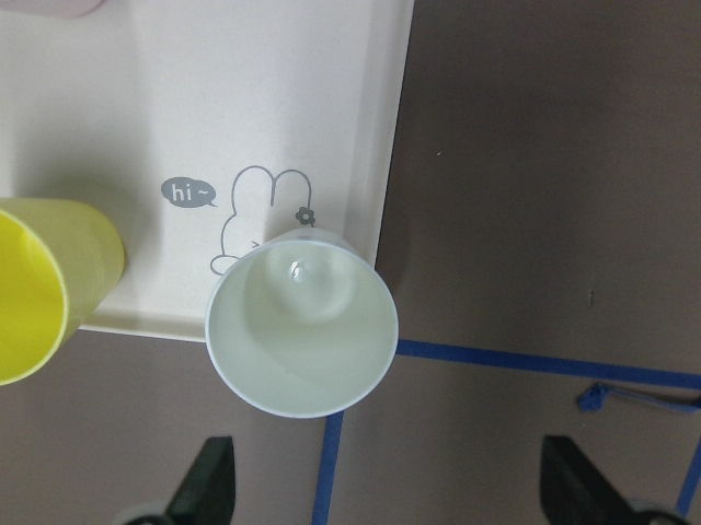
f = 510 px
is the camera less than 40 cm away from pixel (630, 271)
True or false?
true

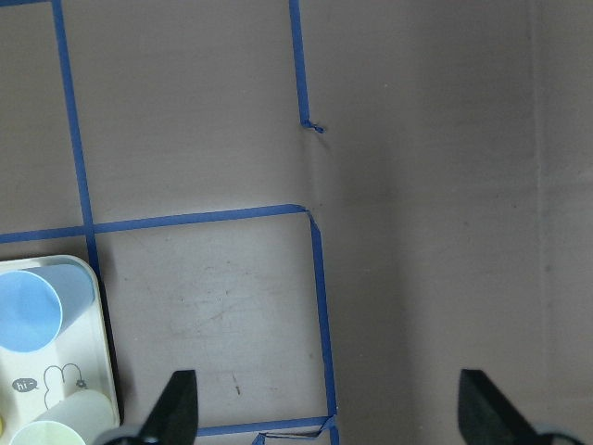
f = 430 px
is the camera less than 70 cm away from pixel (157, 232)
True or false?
true

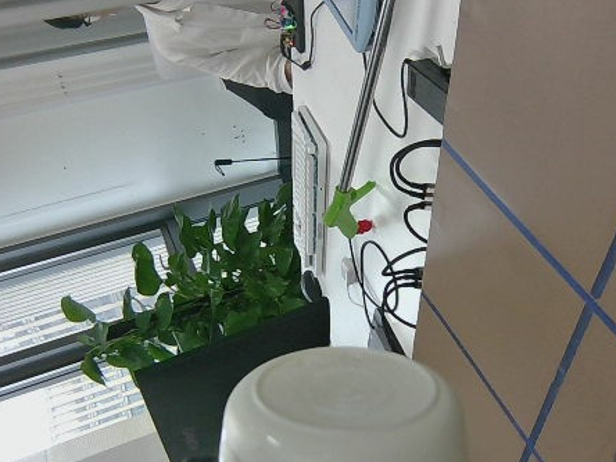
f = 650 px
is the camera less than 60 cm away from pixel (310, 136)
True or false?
false

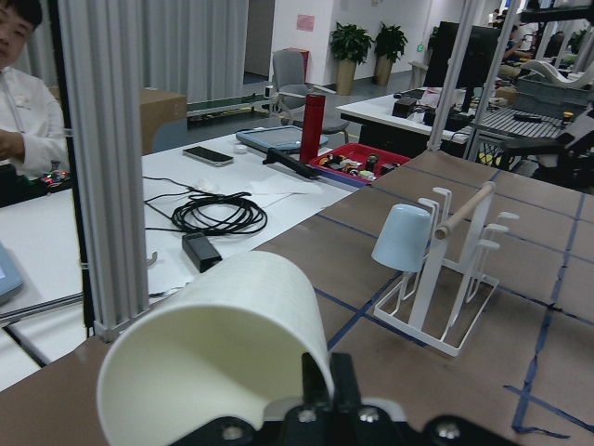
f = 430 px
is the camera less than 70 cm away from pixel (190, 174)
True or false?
false

